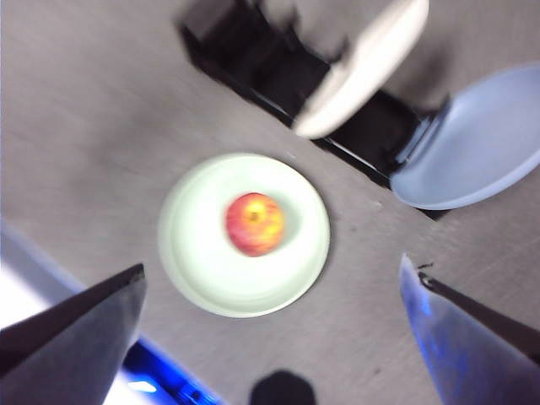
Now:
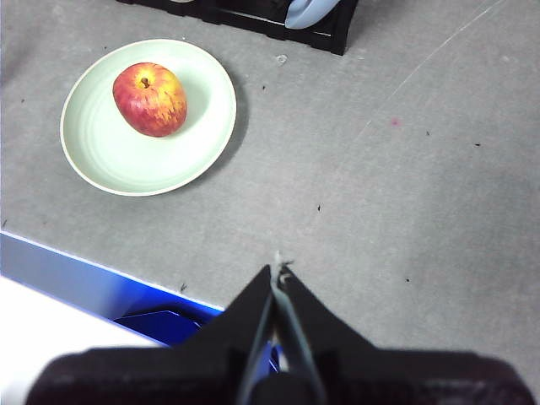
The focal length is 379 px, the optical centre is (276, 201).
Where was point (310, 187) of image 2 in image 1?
[373, 348]
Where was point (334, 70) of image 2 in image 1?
[423, 233]
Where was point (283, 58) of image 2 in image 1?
[379, 206]
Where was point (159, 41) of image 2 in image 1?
[272, 161]
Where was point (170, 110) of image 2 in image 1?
[269, 246]
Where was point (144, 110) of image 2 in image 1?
[248, 244]
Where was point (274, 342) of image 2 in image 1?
on the gripper
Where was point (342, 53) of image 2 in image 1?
[435, 218]
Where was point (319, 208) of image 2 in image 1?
[377, 373]
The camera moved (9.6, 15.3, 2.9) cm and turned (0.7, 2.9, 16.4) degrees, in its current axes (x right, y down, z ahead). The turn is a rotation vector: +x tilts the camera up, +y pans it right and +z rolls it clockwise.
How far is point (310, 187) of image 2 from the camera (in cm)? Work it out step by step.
Same point in image 1: (373, 348)
Lens distortion: small
With the camera's turn undone = (373, 348) rotated by (-0.7, -2.9, -16.4) degrees = (391, 321)
Disparity in y = 321 - 187 = 134 px
Pixels from centre = 321 - 201 = 120 px
Depth = (focal length * move down - pixels from centre * move ahead) / disparity = (379 * 15.3 - 120 * 2.9) / 134 = (5798.7 - 348) / 134 = 5450.7 / 134 = 40.7 cm
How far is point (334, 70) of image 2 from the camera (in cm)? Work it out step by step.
Same point in image 1: (423, 233)
Lens distortion: small
With the camera's turn undone = (423, 233) rotated by (-0.7, -2.9, -16.4) degrees = (405, 198)
Disparity in y = 198 - 70 = 128 px
Pixels from centre = 198 - 201 = -3 px
Depth = (focal length * move down - pixels from centre * move ahead) / disparity = (379 * 15.3 - (-3) * 2.9) / 128 = (5798.7 - (-8.7)) / 128 = 5807.4 / 128 = 45.4 cm
